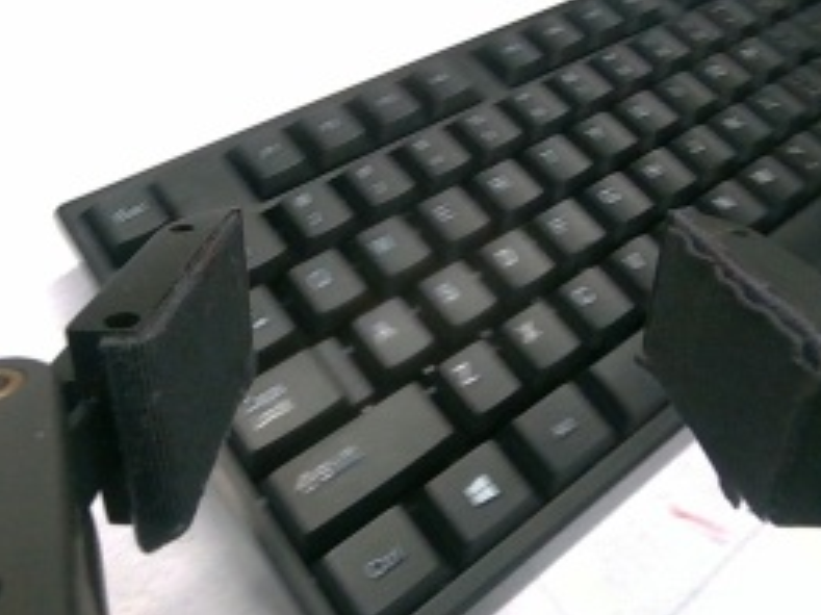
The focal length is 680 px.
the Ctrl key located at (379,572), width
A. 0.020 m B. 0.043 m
A.

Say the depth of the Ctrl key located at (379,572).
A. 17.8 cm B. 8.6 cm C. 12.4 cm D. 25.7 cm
C.

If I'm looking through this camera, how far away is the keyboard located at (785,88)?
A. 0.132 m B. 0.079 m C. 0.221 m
C.

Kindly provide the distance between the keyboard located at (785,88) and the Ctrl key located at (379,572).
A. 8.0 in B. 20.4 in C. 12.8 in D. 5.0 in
A.

